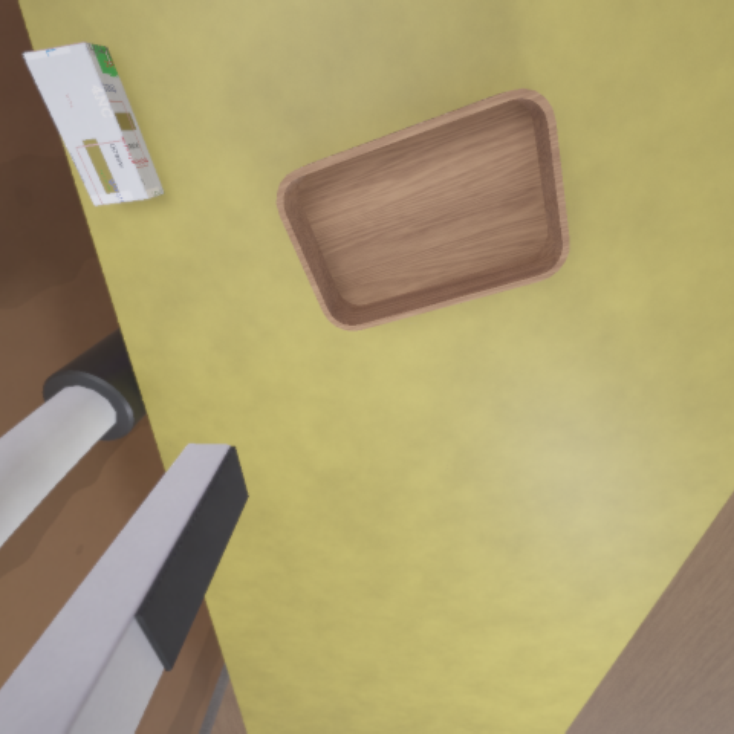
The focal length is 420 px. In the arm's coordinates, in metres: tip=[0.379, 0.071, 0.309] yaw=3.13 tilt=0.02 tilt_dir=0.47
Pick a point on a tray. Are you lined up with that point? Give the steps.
Tray: pixel (431, 213)
Going straight down, the gripper lands at: (444, 214)
Offset right in the image ~ -0.010 m
Offset up in the image ~ 0.001 m
Image right, in the arm's axes = (cos(yaw), sin(yaw)) = (cos(3.13), sin(3.13)) = (-1.000, 0.012)
Image up, in the arm's axes = (-sin(yaw), cos(yaw)) = (-0.012, -1.000)
Move = offset right * image right + offset up * image up = -0.010 * (-1.000, 0.012) + 0.001 * (-0.012, -1.000) = (0.010, -0.001) m
Goal = tip + move = (0.379, 0.071) + (0.010, -0.001) = (0.389, 0.070) m
Distance to move = sqrt(0.010**2 + (-0.001)**2) = 0.010 m
Lined up (within 0.02 m)? 0.010 < 0.02, so yes
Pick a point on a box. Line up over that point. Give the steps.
Box: pixel (95, 121)
Going straight down, the gripper lands at: (444, 214)
Offset right in the image ~ -0.242 m
Offset up in the image ~ 0.063 m
Image right, in the arm's axes = (cos(yaw), sin(yaw)) = (cos(3.13), sin(3.13)) = (-1.000, 0.012)
Image up, in the arm's axes = (-sin(yaw), cos(yaw)) = (-0.012, -1.000)
Move = offset right * image right + offset up * image up = -0.242 * (-1.000, 0.012) + 0.063 * (-0.012, -1.000) = (0.241, -0.066) m
Goal = tip + move = (0.379, 0.071) + (0.241, -0.066) = (0.620, 0.005) m
Distance to move = sqrt(0.241**2 + (-0.066)**2) = 0.250 m
Already lined up (within 0.02 m)? 0.250 >= 0.02, so no
